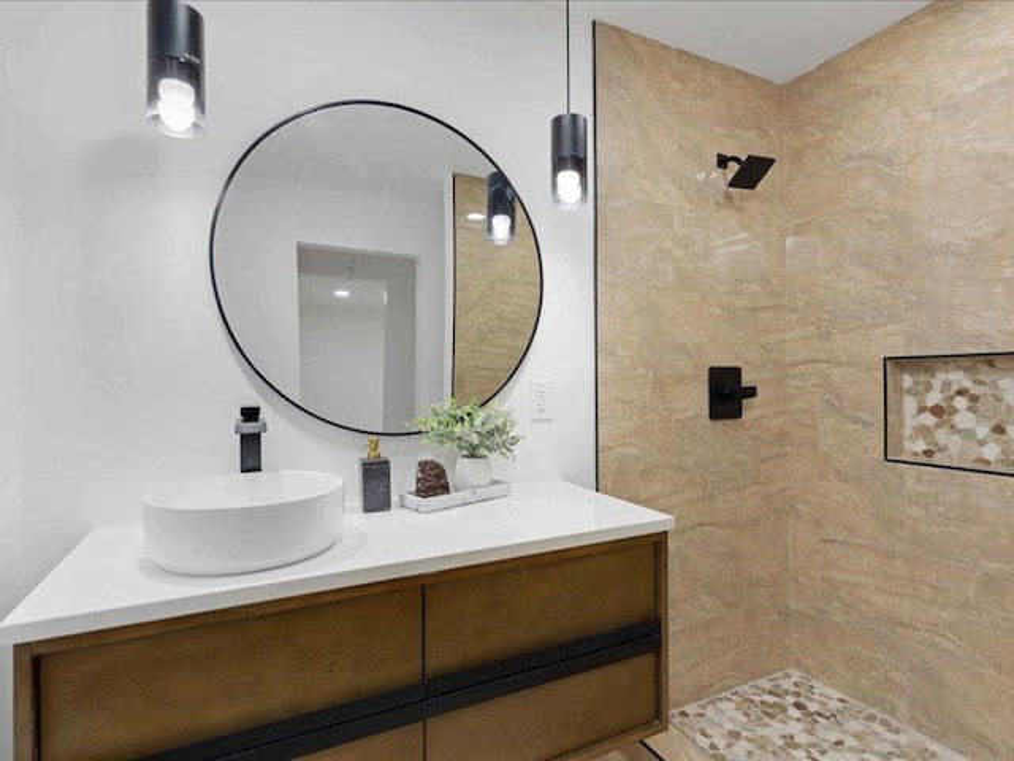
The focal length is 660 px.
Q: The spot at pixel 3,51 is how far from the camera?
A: about 1.37 meters
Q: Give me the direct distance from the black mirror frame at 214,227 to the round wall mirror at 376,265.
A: about 0.38 meters
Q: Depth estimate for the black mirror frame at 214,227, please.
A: about 1.51 meters
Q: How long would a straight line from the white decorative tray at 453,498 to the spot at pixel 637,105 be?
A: about 1.32 meters
